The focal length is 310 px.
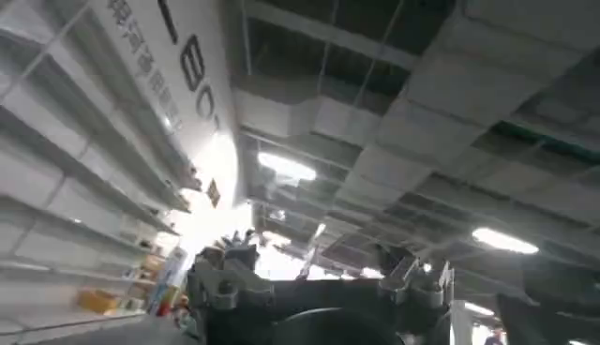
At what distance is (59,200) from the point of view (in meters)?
2.038

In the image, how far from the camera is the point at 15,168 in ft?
5.469
